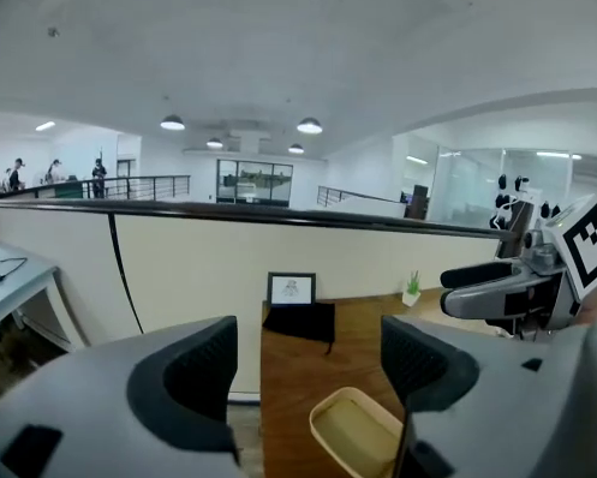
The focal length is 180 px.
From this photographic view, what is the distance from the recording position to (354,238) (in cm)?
56.2

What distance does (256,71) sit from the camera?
2.597 m

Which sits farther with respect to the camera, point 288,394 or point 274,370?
point 274,370

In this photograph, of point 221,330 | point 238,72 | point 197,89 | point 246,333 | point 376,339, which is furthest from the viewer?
point 197,89

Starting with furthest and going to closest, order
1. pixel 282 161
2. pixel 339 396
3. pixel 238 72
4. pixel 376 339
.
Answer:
pixel 282 161 → pixel 238 72 → pixel 376 339 → pixel 339 396

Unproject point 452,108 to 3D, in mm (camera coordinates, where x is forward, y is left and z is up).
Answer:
(1285, -1646, 1395)

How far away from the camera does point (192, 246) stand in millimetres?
504

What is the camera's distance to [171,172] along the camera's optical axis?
4.844 metres

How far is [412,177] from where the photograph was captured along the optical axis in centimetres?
335.3

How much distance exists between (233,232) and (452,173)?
454.3 centimetres

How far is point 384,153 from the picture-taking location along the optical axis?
122.62 inches

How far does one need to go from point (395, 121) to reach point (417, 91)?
57.7 cm

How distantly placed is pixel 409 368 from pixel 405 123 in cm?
300.1

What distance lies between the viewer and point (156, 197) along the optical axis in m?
4.867

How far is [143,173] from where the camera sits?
162.92 inches

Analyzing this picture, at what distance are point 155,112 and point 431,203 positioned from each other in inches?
269.42

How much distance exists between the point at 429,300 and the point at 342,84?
397.6 cm

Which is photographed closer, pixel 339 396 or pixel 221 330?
pixel 221 330

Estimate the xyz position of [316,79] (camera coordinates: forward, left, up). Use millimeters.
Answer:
(2779, -315, 3087)

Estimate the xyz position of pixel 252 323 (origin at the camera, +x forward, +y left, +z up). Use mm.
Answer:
(605, 162, -300)

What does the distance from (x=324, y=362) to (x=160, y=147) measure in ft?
22.170

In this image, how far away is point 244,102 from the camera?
362.2cm

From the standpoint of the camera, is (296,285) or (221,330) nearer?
(221,330)
